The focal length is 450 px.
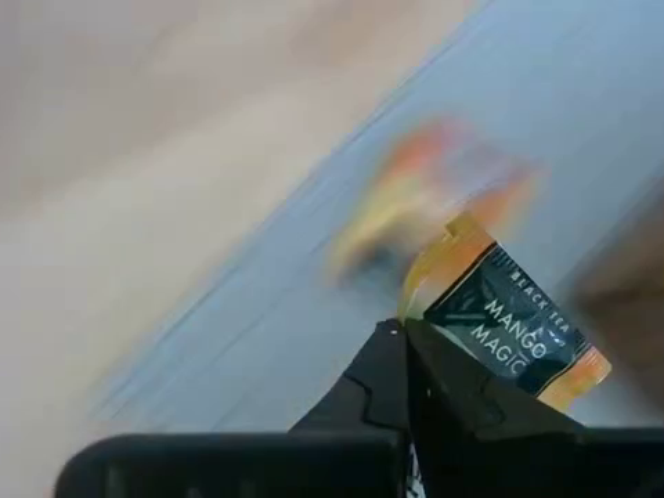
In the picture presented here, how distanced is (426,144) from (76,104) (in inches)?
5.41

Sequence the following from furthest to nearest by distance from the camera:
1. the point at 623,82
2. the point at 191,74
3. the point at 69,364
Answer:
the point at 623,82, the point at 191,74, the point at 69,364

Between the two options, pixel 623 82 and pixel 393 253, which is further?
pixel 623 82

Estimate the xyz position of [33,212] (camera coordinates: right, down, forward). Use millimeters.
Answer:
(-105, -13, 163)

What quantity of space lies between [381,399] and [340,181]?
130mm

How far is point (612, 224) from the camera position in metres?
0.210

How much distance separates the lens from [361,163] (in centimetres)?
18.8

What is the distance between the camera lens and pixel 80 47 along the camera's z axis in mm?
175

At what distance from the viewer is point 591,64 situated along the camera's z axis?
0.223 meters

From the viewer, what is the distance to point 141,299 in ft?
0.540

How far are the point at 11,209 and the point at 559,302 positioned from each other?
0.220m

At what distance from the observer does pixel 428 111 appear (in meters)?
0.199

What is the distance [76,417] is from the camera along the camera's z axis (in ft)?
0.510

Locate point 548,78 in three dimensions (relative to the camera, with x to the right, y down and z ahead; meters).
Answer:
(0.107, -0.085, 0.216)

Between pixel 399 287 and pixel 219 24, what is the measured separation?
13.1 cm

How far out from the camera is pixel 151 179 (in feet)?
0.565

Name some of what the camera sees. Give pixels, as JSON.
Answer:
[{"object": "orange-yellow sachet", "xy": [508, 328]}]

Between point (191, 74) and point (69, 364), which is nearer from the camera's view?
point (69, 364)
